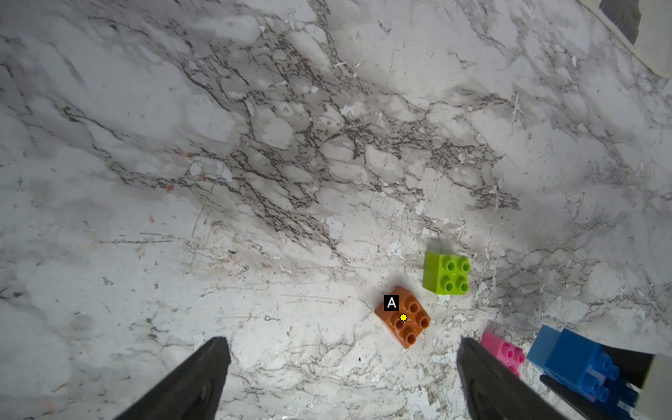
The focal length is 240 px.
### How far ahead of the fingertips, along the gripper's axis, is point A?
approx. 7.0 centimetres

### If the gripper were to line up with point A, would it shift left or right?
right

